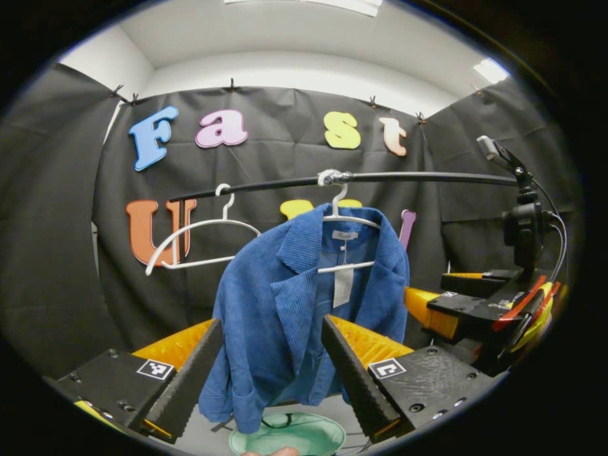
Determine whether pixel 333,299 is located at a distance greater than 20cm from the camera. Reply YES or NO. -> YES
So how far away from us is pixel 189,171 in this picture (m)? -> 0.635m
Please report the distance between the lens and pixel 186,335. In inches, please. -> 3.6in
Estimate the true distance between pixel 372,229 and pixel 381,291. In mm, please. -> 129mm
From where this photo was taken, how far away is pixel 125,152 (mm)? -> 529mm
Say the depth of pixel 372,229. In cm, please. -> 35.8cm
